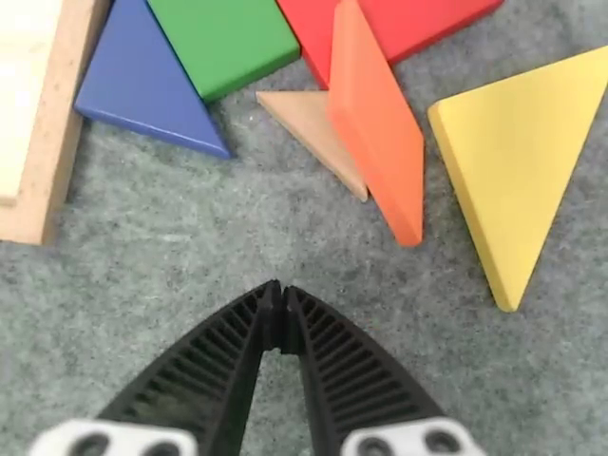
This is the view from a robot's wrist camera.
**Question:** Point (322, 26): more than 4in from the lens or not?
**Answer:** Yep.

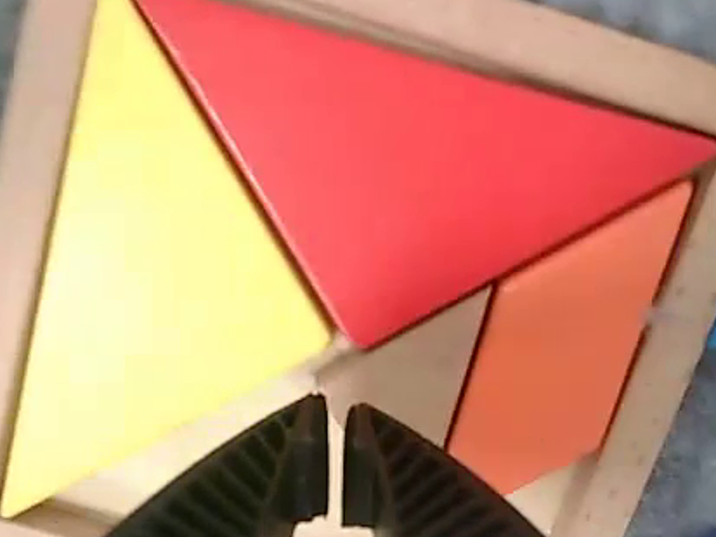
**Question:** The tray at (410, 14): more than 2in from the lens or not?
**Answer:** Yep.

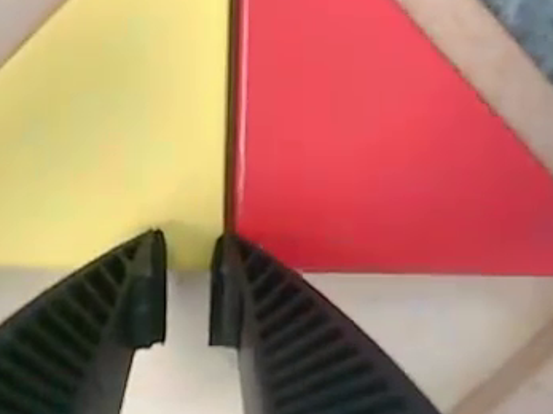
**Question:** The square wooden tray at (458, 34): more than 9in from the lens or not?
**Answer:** Nope.

